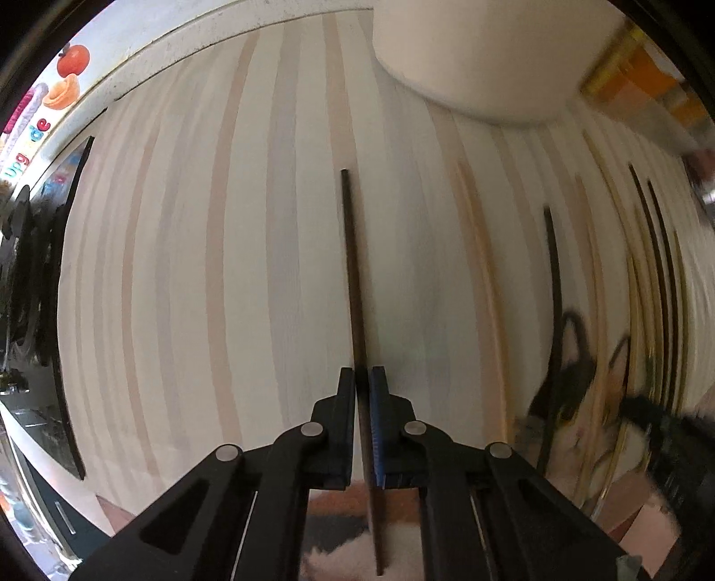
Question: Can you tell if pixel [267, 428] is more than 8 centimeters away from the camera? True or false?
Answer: true

